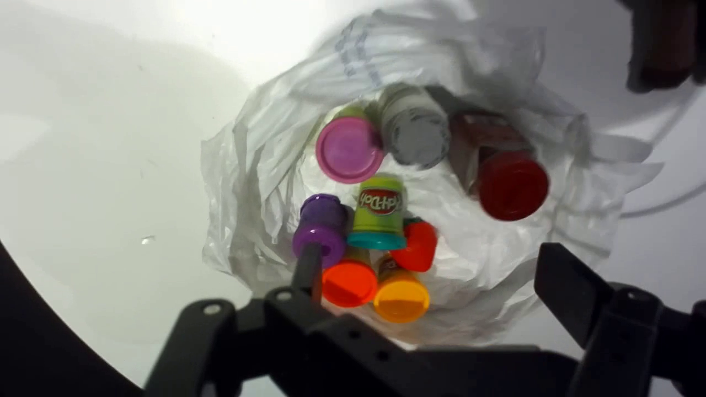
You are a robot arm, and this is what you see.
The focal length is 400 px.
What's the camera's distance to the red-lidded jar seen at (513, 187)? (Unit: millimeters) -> Roughly 251 mm.
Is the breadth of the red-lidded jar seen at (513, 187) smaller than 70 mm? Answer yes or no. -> Yes
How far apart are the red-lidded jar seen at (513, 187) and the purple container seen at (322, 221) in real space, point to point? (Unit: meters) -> Best guess: 0.15 m.
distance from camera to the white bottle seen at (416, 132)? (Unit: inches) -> It's 10 in away.
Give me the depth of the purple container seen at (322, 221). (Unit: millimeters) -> The depth is 336 mm.
